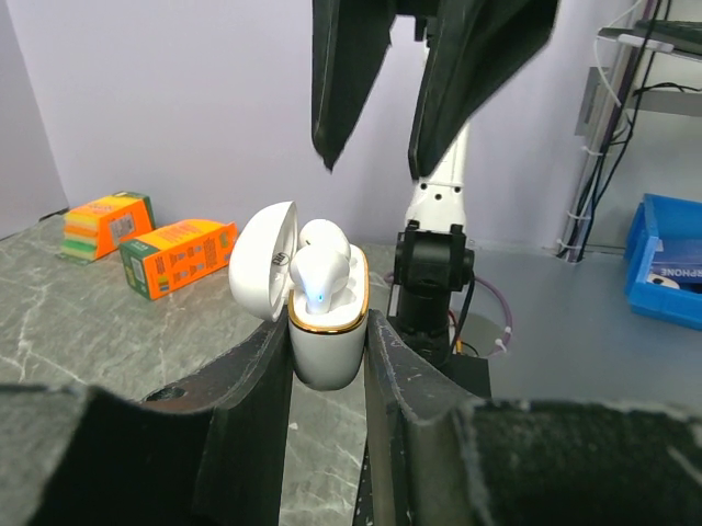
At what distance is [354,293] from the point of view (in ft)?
0.40

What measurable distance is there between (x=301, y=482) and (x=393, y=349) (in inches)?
12.59

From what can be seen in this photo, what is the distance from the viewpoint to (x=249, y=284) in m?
0.11

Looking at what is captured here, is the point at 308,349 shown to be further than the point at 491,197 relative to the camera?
No

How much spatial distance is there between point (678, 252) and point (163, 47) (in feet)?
2.95

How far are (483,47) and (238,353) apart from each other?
111 mm

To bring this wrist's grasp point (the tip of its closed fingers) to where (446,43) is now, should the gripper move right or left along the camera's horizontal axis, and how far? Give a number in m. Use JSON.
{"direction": "right", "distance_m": 0.031}

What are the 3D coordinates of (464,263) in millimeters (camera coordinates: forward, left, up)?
(468, -125, 2)

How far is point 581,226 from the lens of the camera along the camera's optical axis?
0.71 m

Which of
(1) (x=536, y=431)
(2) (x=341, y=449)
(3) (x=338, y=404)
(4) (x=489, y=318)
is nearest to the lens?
(1) (x=536, y=431)

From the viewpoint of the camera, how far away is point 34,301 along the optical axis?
60.1cm

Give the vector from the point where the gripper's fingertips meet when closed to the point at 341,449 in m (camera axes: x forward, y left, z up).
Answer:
(0.251, 0.002, -0.155)

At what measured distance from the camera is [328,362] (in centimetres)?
11.7

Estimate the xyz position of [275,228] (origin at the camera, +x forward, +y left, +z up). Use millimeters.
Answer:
(128, 22, 11)

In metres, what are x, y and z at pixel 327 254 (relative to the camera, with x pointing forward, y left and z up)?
(0.120, 0.006, 0.003)

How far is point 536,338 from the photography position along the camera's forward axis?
54.8cm

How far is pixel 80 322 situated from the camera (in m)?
0.56

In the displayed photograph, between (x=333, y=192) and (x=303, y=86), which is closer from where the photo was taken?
(x=303, y=86)

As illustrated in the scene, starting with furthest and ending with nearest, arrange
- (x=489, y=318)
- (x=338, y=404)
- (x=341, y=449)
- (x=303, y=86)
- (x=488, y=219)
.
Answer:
(x=488, y=219), (x=303, y=86), (x=489, y=318), (x=338, y=404), (x=341, y=449)

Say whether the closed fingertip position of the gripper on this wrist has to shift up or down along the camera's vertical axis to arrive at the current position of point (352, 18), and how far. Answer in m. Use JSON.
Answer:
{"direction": "up", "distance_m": 0.094}

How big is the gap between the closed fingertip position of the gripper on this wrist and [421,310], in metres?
0.38

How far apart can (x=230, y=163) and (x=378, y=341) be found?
0.77m

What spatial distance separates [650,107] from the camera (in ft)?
2.07

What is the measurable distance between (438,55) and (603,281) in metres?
0.69

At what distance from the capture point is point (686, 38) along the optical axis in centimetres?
45.9

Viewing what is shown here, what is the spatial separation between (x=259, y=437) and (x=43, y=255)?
810mm
